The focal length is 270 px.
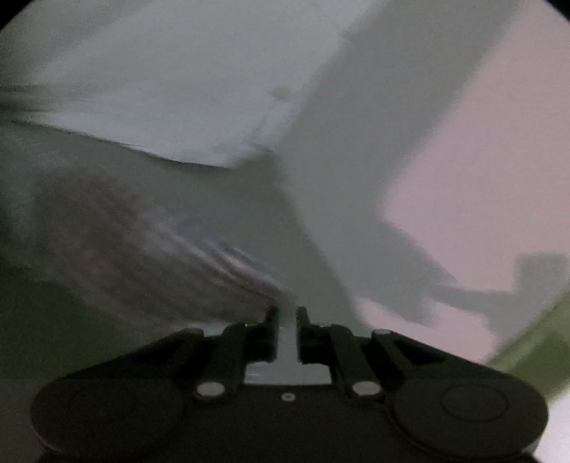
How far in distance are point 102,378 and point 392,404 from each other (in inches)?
2.85

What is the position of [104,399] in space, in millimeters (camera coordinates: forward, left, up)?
(42, 43, -35)

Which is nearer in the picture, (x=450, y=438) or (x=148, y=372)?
(x=450, y=438)

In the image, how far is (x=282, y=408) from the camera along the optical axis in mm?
50

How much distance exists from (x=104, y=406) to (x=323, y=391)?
52 mm

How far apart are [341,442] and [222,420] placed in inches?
0.96

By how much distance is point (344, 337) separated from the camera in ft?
0.289

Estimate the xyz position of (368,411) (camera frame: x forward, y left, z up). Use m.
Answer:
(0.048, -0.017, -0.036)

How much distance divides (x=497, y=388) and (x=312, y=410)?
0.049 metres

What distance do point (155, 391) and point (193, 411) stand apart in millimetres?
12

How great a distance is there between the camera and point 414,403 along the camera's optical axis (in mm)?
47

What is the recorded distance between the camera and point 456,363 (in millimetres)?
62

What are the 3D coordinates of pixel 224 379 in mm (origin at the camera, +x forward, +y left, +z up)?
(59, 17, -33)

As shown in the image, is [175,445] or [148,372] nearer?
[175,445]

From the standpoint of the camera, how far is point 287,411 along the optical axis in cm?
4.9

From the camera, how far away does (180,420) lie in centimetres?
4.3

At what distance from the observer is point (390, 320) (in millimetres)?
464

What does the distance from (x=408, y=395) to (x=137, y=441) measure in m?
0.059

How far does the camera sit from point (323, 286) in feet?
1.551

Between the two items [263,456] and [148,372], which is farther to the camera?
[148,372]

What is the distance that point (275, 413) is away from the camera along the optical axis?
0.048 m
